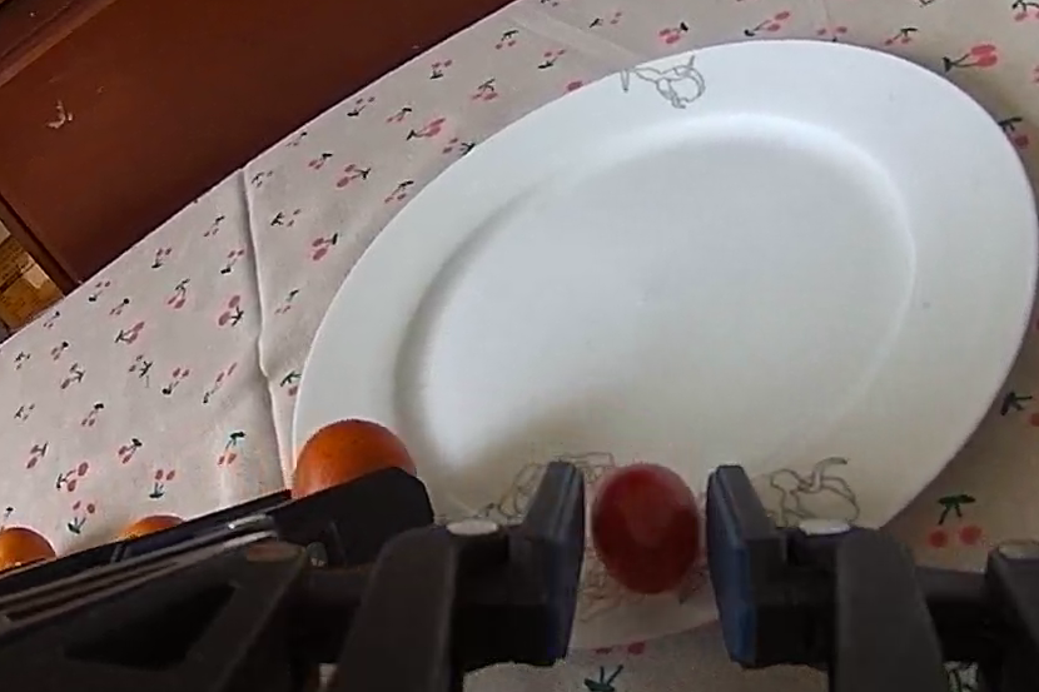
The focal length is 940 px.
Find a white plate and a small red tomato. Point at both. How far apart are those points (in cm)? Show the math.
White plate: at (769, 258), depth ≈ 23.9 cm
Small red tomato: at (644, 512), depth ≈ 13.6 cm
Gap in the image plane ≈ 5.1 cm
Depth gap = 23.9 − 13.6 = 10.3 cm
Distance = √(gap in the image plane² + depth gap²) = √(5.1² + 10.3²) = 11.5 cm
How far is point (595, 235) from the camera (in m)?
0.274
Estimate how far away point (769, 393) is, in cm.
20.7
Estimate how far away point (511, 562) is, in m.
0.102
